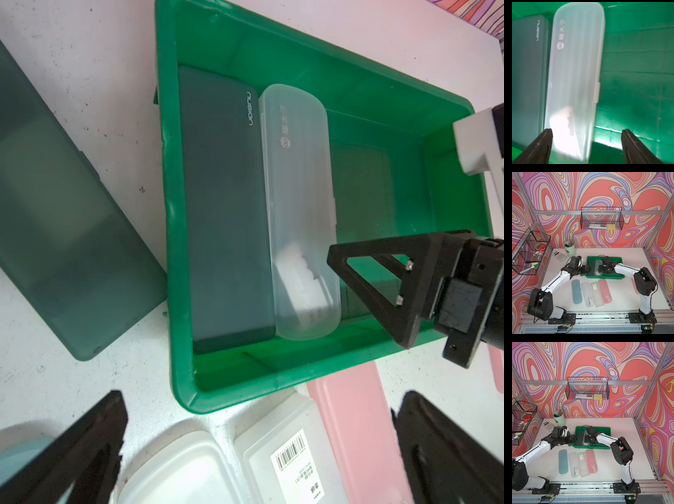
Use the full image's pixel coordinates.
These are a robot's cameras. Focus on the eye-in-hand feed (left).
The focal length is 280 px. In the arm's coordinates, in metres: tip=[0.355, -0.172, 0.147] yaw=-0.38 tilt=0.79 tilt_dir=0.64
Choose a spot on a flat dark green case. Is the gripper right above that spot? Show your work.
Flat dark green case: at (0, 174)
Spot straight below the gripper: (200, 365)
Gap right in the image ~ -0.107 m
Gap up in the image ~ 0.099 m
Image right, in the arm's axes = (cos(yaw), sin(yaw)) = (cos(-0.38), sin(-0.38)) = (0.929, -0.371)
Image up, in the arm's axes = (-sin(yaw), cos(yaw)) = (0.371, 0.929)
Move = gap right * image right + gap up * image up = -0.107 * (0.929, -0.371) + 0.099 * (0.371, 0.929) = (-0.063, 0.132) m
Goal = tip + move = (0.355, -0.172) + (-0.063, 0.132) = (0.292, -0.040) m
Distance to move = sqrt((-0.063)**2 + 0.132**2) = 0.146 m
Lined up (within 0.02 m)? 0.146 >= 0.02, so no
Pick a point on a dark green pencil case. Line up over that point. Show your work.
Dark green pencil case: at (223, 210)
Spot straight below the gripper: (200, 365)
Gap right in the image ~ 0.022 m
Gap up in the image ~ 0.096 m
Image right, in the arm's axes = (cos(yaw), sin(yaw)) = (cos(-0.38), sin(-0.38)) = (0.929, -0.371)
Image up, in the arm's axes = (-sin(yaw), cos(yaw)) = (0.371, 0.929)
Move = gap right * image right + gap up * image up = 0.022 * (0.929, -0.371) + 0.096 * (0.371, 0.929) = (0.056, 0.081) m
Goal = tip + move = (0.355, -0.172) + (0.056, 0.081) = (0.411, -0.091) m
Distance to move = sqrt(0.056**2 + 0.081**2) = 0.098 m
Lined up before moving (within 0.02 m)? 0.098 >= 0.02, so no
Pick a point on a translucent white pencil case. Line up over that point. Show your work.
Translucent white pencil case: at (296, 210)
Spot straight below the gripper: (200, 365)
Gap right in the image ~ 0.093 m
Gap up in the image ~ 0.108 m
Image right, in the arm's axes = (cos(yaw), sin(yaw)) = (cos(-0.38), sin(-0.38)) = (0.929, -0.371)
Image up, in the arm's axes = (-sin(yaw), cos(yaw)) = (0.371, 0.929)
Move = gap right * image right + gap up * image up = 0.093 * (0.929, -0.371) + 0.108 * (0.371, 0.929) = (0.126, 0.066) m
Goal = tip + move = (0.355, -0.172) + (0.126, 0.066) = (0.481, -0.106) m
Distance to move = sqrt(0.126**2 + 0.066**2) = 0.142 m
Lined up before moving (within 0.02 m)? 0.142 >= 0.02, so no
